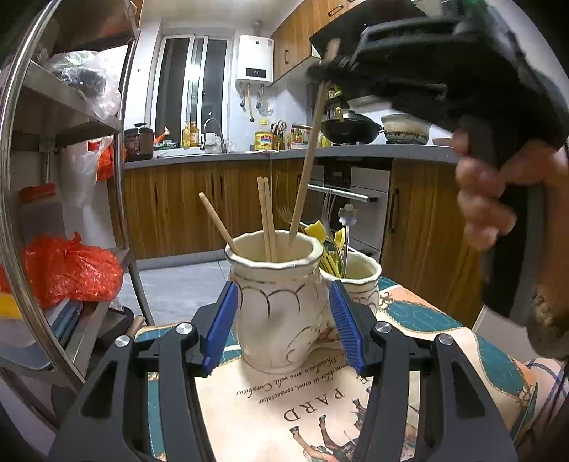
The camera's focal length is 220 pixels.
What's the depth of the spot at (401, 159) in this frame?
About 582mm.
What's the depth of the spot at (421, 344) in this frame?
About 69mm.
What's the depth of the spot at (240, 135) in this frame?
About 1894mm.
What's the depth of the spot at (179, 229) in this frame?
About 1407mm.
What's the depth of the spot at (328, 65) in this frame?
About 119mm.
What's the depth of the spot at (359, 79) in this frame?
About 117mm.
